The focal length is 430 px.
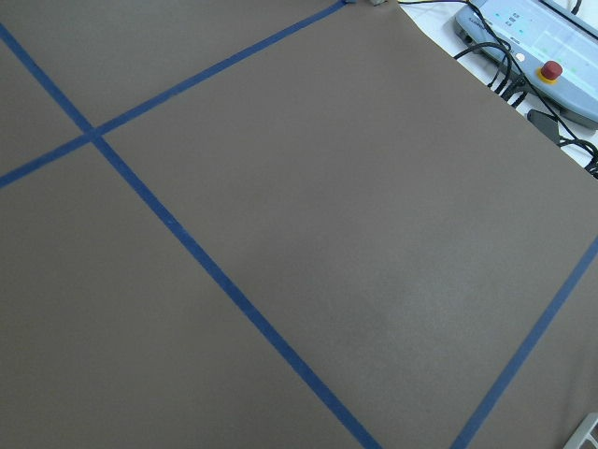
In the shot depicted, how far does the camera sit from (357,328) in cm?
35.5

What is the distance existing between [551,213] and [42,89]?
51.5 cm

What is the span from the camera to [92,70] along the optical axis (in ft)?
1.347

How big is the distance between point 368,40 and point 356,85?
0.077 metres

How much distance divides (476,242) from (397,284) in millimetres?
100

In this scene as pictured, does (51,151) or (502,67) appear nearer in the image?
(51,151)

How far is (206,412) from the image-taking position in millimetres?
304

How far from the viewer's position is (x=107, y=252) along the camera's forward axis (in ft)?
1.109

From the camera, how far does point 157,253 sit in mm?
346

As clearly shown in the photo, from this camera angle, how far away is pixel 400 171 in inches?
17.19

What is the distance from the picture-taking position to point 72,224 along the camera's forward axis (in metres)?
0.341

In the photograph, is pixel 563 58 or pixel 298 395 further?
pixel 563 58

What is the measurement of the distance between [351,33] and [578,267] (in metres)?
0.357

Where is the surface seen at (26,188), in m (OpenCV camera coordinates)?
(-0.220, -0.028, 0.346)

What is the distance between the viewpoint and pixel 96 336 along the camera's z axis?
1.016 ft

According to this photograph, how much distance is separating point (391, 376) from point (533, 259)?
19.5 centimetres

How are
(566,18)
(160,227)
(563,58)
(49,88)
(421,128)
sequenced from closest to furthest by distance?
(160,227), (49,88), (421,128), (563,58), (566,18)

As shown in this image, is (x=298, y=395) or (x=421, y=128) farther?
(x=421, y=128)

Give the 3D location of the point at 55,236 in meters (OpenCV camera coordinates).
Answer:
(-0.189, 0.010, 0.334)

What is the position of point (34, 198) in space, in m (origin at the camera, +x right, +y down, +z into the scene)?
(-0.212, -0.019, 0.344)

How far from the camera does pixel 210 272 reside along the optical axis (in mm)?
349

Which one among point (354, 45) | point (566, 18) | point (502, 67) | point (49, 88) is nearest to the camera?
point (49, 88)

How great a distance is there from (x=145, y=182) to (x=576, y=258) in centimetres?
42.4
